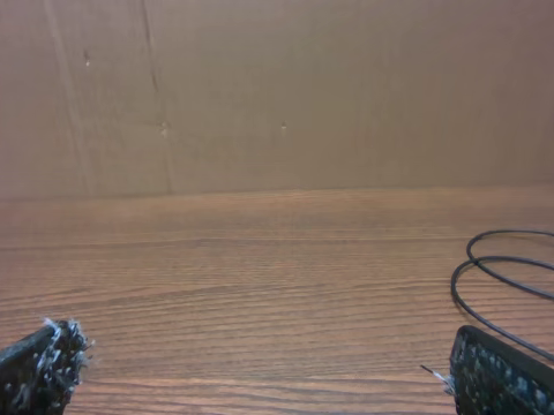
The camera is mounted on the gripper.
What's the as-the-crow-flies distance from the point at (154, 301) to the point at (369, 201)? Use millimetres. ~352 mm
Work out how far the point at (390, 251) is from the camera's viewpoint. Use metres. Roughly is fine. ~0.46 m
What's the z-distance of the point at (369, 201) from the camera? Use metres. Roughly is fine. ~0.58 m
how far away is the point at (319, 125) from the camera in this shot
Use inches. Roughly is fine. ~23 in
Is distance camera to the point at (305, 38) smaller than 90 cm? yep
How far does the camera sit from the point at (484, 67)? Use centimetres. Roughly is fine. ~55 cm
